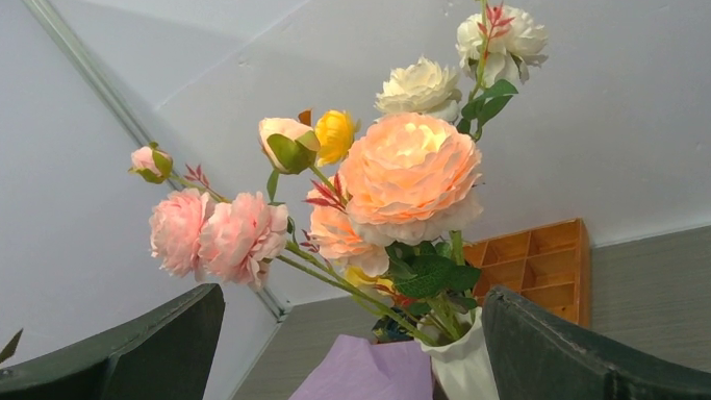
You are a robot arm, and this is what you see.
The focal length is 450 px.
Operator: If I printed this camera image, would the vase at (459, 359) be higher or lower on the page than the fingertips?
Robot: lower
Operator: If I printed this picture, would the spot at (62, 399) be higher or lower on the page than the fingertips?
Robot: lower
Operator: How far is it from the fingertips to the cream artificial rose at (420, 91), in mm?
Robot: 224
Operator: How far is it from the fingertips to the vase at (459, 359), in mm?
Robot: 301
